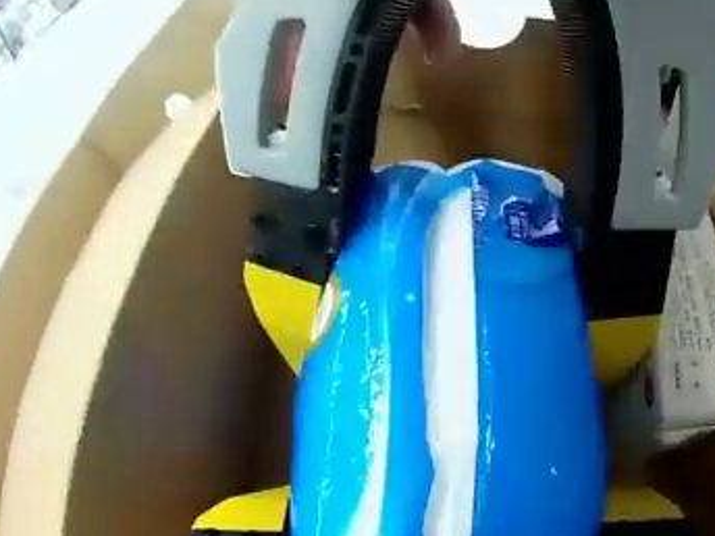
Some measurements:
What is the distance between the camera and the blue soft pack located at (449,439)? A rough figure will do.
Approximately 73 mm.

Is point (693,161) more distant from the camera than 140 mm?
No.

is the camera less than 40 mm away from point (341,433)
No.

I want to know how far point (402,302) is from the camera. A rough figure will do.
Approximately 91 mm.

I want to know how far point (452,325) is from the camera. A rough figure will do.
Approximately 86 mm.

